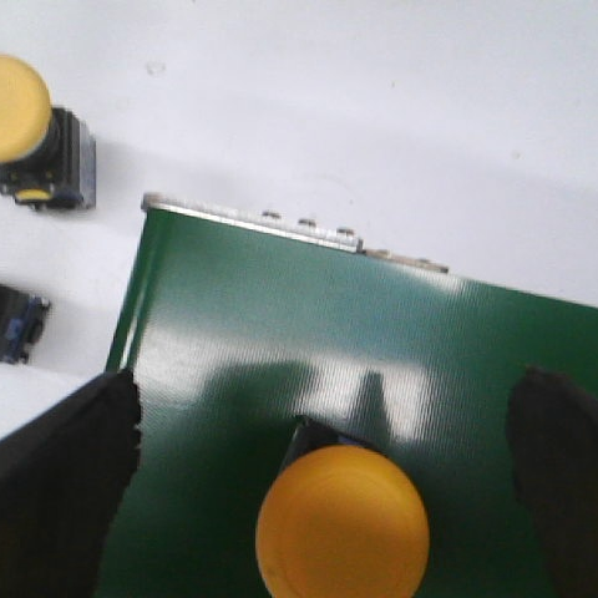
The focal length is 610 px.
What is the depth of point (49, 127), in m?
0.224
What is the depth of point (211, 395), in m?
0.207
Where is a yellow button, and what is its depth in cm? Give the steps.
Pixel: (341, 522)
Endpoints: (258, 522), (426, 522)
Size in pixels = 426 - 258 = 168 px
Actual size ≈ 4.0 cm
Depth = focal length * actual size / size in pixels = 610 * 4.0 / 168 = 14.5 cm
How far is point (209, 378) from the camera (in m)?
0.208
